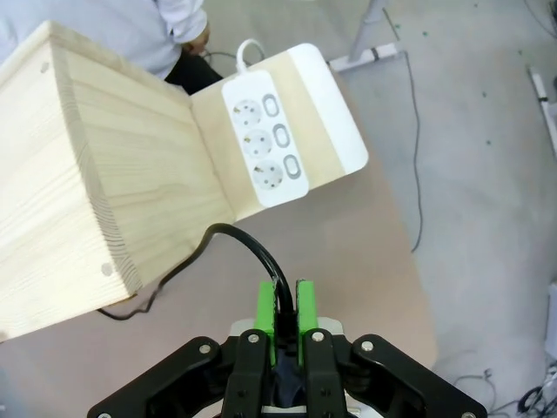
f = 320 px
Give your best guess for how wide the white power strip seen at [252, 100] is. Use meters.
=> 0.068 m
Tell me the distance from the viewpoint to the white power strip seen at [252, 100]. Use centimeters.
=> 39.0 cm
